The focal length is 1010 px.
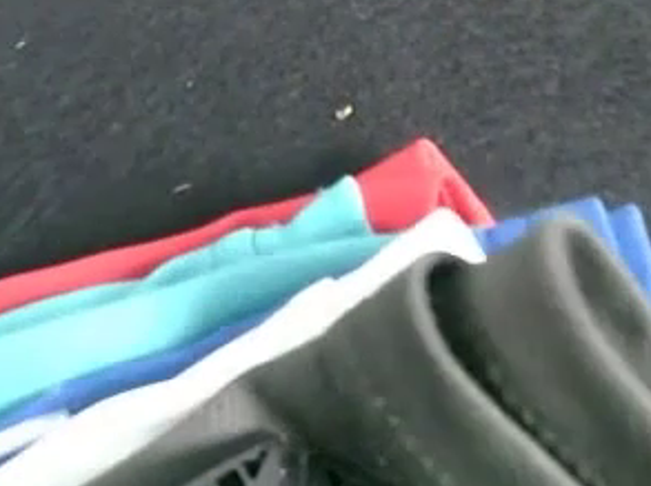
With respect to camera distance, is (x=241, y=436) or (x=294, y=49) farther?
(x=294, y=49)

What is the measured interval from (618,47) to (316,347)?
106mm

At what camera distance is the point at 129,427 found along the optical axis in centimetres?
13.0

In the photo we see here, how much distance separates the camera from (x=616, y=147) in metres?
0.20

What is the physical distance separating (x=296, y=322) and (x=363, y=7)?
88 mm

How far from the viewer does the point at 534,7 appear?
0.20m

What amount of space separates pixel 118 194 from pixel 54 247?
0.050ft

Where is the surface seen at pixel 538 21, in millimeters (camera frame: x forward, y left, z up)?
(203, -42, 44)

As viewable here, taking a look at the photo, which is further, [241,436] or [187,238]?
[187,238]

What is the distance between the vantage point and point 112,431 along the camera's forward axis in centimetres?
13.0

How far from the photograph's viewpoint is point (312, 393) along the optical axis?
132mm

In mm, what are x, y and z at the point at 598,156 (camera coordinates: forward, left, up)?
(196, -53, 17)

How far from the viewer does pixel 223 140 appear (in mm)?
192

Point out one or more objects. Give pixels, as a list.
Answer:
- dark grey shirt (612, 438)

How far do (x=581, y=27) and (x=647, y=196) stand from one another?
0.04 meters

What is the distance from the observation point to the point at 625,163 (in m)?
0.20

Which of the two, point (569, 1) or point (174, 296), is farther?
point (569, 1)

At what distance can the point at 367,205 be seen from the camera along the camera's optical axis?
0.16m
